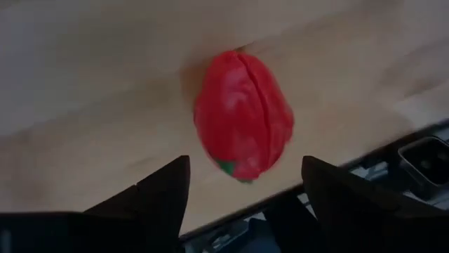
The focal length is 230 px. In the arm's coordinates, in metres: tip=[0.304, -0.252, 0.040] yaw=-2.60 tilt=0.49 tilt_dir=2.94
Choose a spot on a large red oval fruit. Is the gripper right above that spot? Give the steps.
Large red oval fruit: pixel (243, 120)
Going straight down, the gripper lands at: (247, 168)
Gap right in the image ~ -0.002 m
Gap up in the image ~ 0.028 m
Image right, in the arm's axes = (cos(yaw), sin(yaw)) = (cos(-2.60), sin(-2.60)) = (-0.857, -0.516)
Image up, in the arm's axes = (-sin(yaw), cos(yaw)) = (0.516, -0.857)
Move = gap right * image right + gap up * image up = -0.002 * (-0.857, -0.516) + 0.028 * (0.516, -0.857) = (0.016, -0.023) m
Goal = tip + move = (0.304, -0.252) + (0.016, -0.023) = (0.320, -0.275) m
Distance to move = sqrt(0.016**2 + (-0.023)**2) = 0.028 m
Lined up (within 0.02 m)? 0.028 >= 0.02, so no
